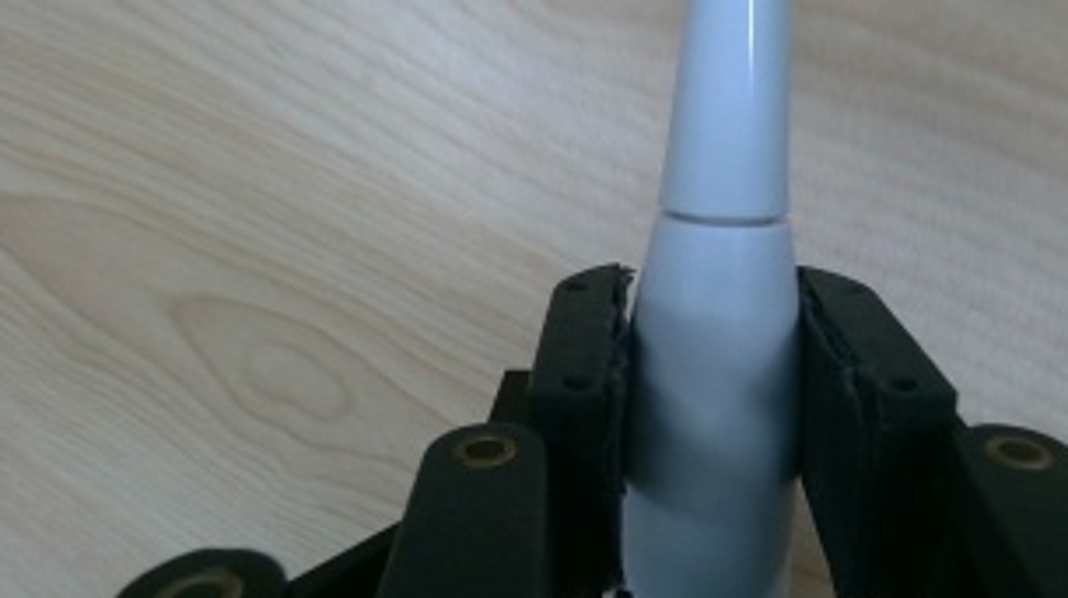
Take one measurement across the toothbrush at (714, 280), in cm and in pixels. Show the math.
Actual size ≈ 1.8 cm
Opposite edges: (641, 275), (791, 286)
Size in the image = √((791 - 641)² + (286 - 275)²) = 150 px
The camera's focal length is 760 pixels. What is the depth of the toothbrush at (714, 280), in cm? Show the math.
Depth = focal length · actual size / size in the image = 760 · 1.8 / 150 = 9.1 cm
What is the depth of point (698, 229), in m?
0.088
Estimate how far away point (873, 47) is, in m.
0.153
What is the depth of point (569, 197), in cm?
15.6
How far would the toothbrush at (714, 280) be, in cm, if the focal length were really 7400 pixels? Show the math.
Depth = focal length · actual size / size in the image = 7400 · 1.8 / 150 = 88.8 cm
